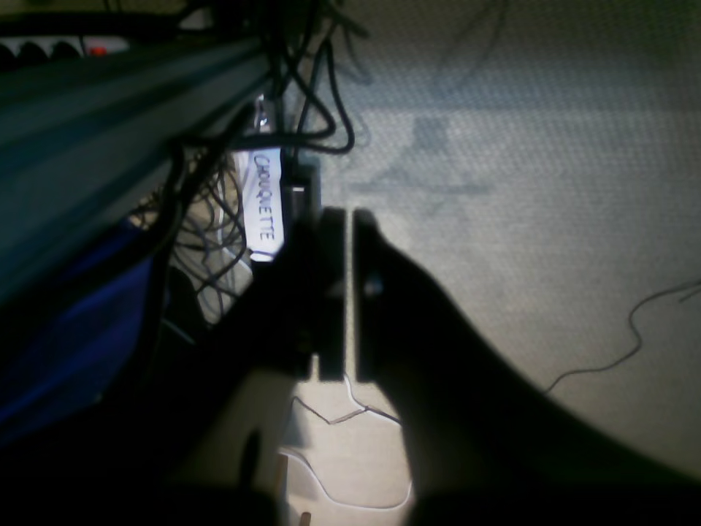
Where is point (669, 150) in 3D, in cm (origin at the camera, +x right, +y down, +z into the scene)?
(48.2, -17.0, 61.2)

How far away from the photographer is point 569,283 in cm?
73.6

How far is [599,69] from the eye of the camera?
1.839ft

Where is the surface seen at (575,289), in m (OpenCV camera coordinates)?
(0.412, 0.049, 0.743)

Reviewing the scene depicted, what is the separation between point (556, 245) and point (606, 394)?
0.412 metres

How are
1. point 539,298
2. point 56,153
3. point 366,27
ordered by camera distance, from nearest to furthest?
point 56,153 < point 366,27 < point 539,298

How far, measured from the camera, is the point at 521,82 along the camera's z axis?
22.56 inches

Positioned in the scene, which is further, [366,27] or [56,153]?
[366,27]

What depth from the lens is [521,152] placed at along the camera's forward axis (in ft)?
2.037

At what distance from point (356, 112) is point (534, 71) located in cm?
25.4

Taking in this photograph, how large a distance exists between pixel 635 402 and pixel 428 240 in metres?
0.625

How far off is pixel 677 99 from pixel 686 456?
876mm

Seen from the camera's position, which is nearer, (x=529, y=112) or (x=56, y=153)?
(x=56, y=153)

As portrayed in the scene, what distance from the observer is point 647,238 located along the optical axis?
688mm

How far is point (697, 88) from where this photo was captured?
569 millimetres

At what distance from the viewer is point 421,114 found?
23.51 inches

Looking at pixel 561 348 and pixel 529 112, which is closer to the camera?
pixel 529 112

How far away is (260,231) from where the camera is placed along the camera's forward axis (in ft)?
2.109

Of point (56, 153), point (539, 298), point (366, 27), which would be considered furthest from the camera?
point (539, 298)

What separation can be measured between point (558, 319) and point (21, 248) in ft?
2.731

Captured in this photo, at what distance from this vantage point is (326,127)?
610 mm

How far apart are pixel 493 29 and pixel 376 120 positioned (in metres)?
0.194

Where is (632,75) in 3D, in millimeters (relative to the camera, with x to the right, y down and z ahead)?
(392, -261, 564)
